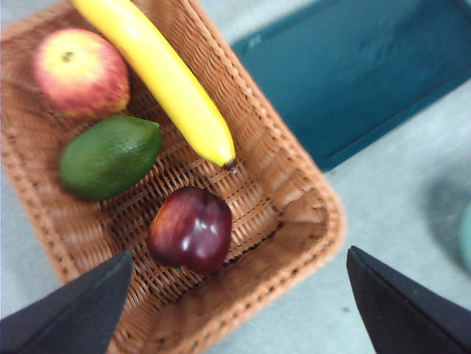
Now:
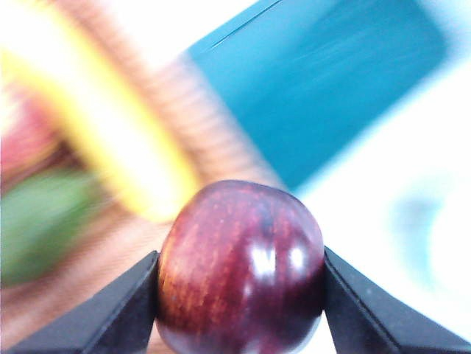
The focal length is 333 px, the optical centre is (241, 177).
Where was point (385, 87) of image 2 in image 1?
[416, 84]
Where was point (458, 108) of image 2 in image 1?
out of view
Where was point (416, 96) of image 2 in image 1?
[447, 95]
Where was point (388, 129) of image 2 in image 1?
[417, 121]
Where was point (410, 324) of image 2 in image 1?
on the gripper
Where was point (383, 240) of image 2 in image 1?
[403, 220]
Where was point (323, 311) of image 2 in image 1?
on the gripper
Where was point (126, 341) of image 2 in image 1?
on the gripper
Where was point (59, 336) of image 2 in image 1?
on the gripper
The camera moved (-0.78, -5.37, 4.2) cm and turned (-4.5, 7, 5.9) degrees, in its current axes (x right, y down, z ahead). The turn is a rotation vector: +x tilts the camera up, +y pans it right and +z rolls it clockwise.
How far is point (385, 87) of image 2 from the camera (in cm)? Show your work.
In image 1: (416, 84)
Lens distortion: small
Without the rotation = (416, 84) rotated by (4.5, -7, -5.9) degrees = (360, 46)
Parallax in y = 46 - 87 = -41 px
Pixels from centre = 46 - 177 = -131 px
Depth = (focal length * move down - pixels from centre * move ahead) / parallax = (333 * (-5.37) - (-131) * 4.2) / (-41) = (-1788.21 - (-550.2)) / (-41) = -1238.01 / (-41) = 30.2 cm
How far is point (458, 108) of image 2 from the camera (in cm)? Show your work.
In image 1: out of view, so can't triangulate
Depth by eye ≈ 31.6 cm
